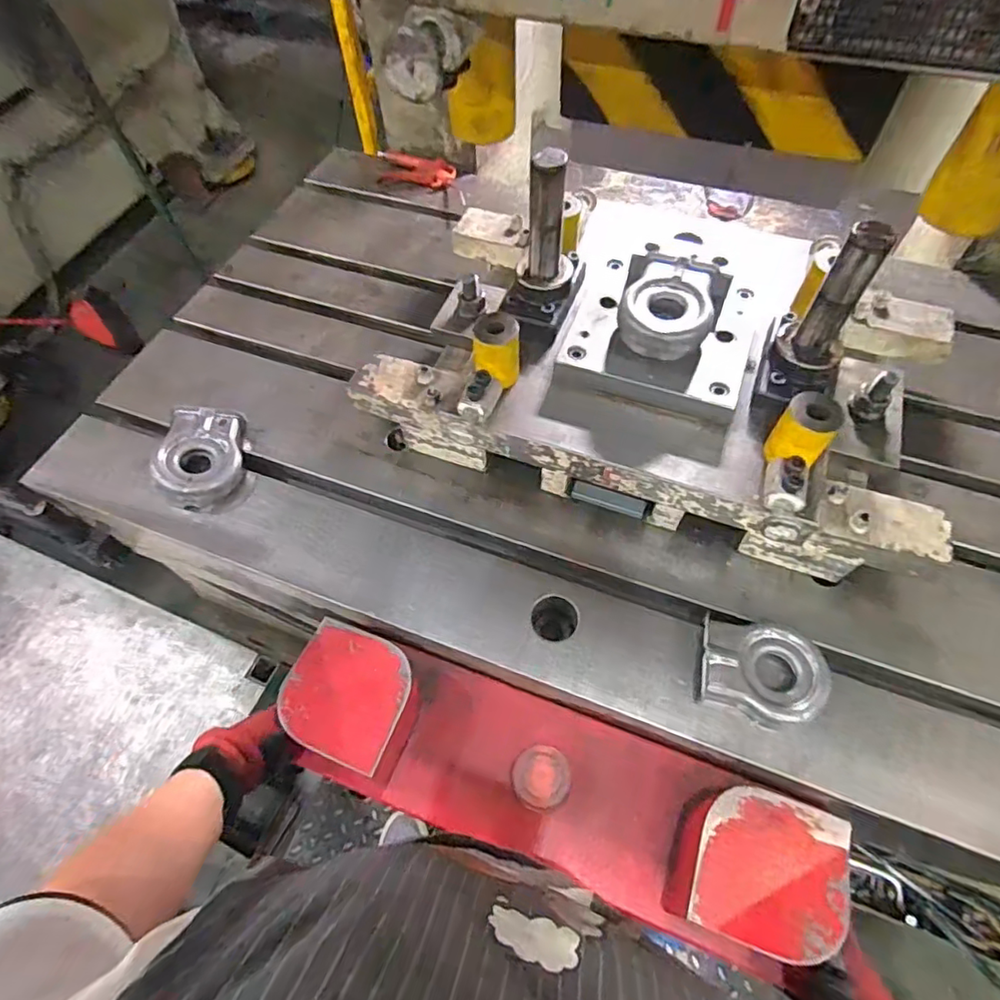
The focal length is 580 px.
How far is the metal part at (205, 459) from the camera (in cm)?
72.2
